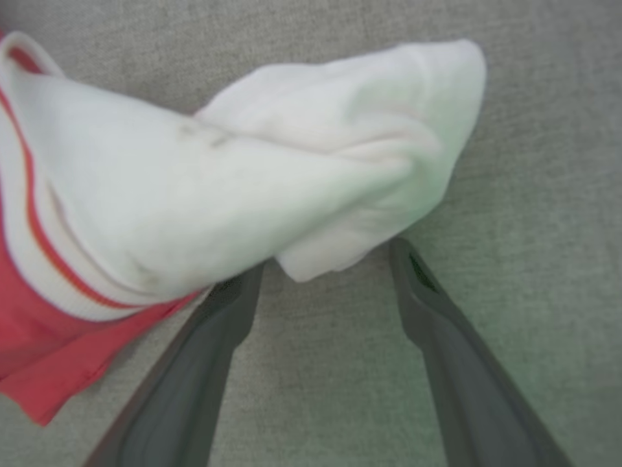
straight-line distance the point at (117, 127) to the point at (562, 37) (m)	0.12
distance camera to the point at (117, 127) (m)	0.06
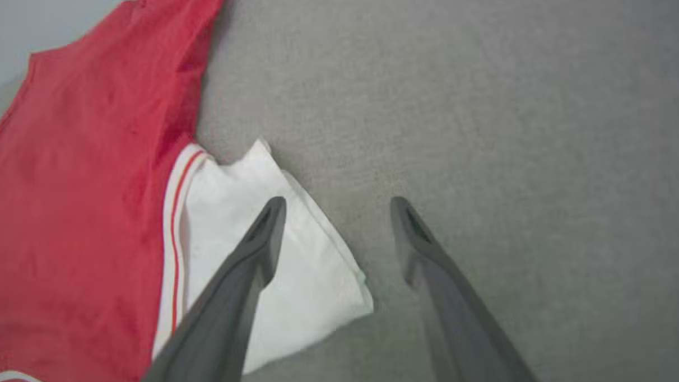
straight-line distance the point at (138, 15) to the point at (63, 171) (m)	0.15
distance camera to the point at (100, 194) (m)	0.18
